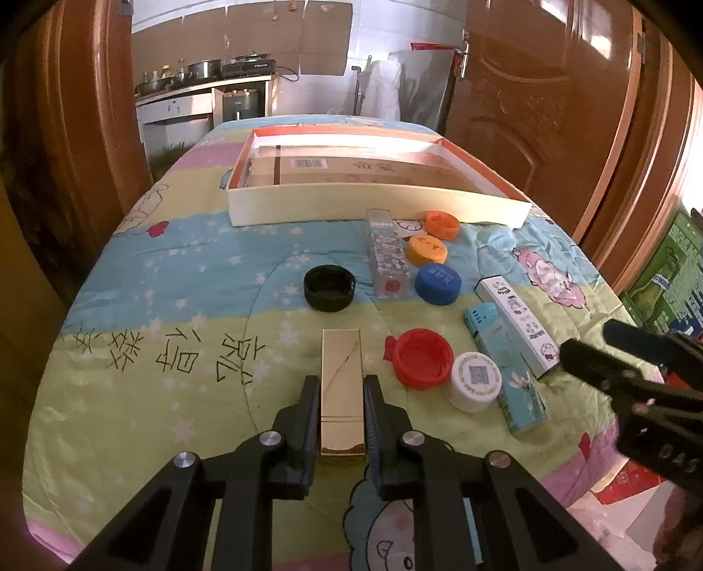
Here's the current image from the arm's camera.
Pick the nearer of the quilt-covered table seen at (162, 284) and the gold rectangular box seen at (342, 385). The gold rectangular box is the nearer one.
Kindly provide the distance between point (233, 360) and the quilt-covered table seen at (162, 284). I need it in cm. Roughly 8.2 centimetres.
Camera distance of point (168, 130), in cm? Depth: 145.2 centimetres.
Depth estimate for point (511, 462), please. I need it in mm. The depth is 58 millimetres.
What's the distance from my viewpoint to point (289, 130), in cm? About 35.8 centimetres from the camera.
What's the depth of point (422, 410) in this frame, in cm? 12.1 centimetres.
